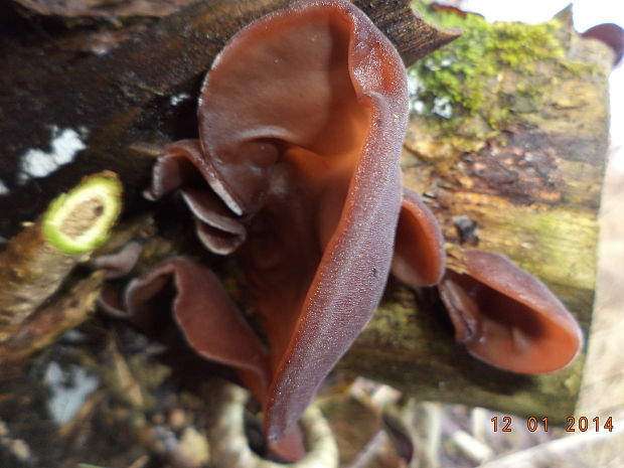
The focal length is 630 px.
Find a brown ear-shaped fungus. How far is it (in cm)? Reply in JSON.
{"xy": [508, 315], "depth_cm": 14.8}
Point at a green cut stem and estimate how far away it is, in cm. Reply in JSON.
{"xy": [84, 214], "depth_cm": 10.9}
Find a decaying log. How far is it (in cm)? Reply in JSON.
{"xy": [509, 219], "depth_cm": 15.1}
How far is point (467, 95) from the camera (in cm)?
15.4
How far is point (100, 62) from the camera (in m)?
0.117
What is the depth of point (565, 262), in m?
0.151
